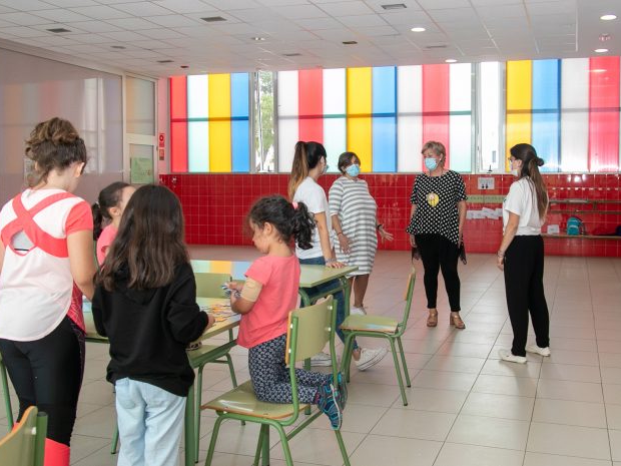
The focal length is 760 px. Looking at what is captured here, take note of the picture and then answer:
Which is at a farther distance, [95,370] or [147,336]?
[95,370]

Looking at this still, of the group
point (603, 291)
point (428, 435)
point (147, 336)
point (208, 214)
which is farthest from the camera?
point (208, 214)

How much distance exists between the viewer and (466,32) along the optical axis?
9666 millimetres

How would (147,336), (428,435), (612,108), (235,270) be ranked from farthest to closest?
1. (612,108)
2. (235,270)
3. (428,435)
4. (147,336)

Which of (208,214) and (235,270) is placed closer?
(235,270)

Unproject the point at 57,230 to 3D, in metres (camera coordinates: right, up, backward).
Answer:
(-0.84, 0.01, -2.51)

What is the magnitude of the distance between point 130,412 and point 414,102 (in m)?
11.0

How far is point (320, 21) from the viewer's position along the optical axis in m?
9.07

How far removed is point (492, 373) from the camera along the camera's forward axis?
4978 millimetres

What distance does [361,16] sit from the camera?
882 centimetres

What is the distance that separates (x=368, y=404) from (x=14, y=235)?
7.92 feet

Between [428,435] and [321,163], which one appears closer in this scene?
[428,435]

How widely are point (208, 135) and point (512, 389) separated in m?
10.4

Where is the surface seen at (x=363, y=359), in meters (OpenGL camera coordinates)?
(0.35, -0.84, -5.05)

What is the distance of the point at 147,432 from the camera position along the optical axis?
2548 mm

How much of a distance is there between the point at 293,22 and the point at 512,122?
4.87 m

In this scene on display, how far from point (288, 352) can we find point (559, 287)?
263 inches

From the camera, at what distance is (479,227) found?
12560mm

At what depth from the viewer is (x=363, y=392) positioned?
456 cm

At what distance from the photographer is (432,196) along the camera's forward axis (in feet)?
20.1

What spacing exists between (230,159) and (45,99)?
3851 millimetres

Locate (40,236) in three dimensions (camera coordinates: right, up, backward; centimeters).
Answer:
(-89, -1, -251)

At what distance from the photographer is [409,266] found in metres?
10.9
